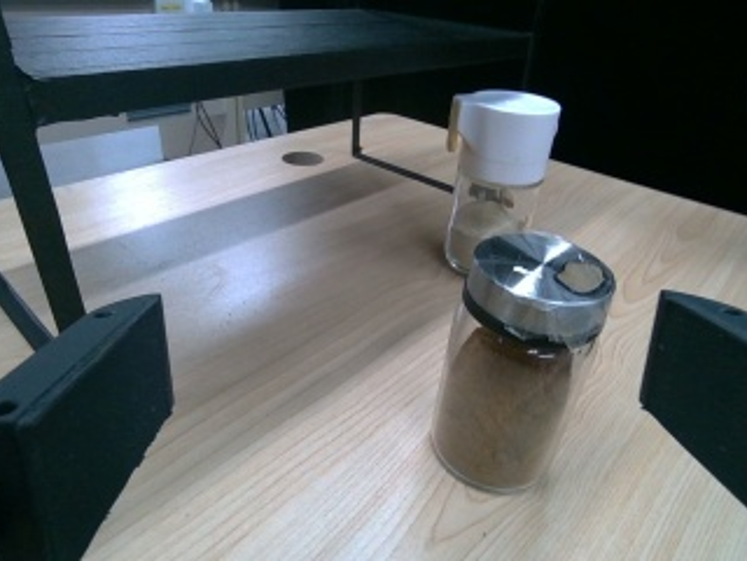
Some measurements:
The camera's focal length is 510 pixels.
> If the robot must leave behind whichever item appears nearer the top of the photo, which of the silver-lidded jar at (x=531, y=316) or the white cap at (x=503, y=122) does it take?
The silver-lidded jar.
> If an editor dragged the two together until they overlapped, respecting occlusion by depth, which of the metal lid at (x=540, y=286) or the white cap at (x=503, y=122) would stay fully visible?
The metal lid.
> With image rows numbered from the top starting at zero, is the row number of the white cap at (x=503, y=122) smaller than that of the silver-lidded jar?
Yes.
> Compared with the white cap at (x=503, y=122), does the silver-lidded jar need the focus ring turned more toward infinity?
No.
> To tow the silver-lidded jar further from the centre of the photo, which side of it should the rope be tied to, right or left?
Right.
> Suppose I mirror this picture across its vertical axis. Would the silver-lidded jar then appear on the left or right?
Left.
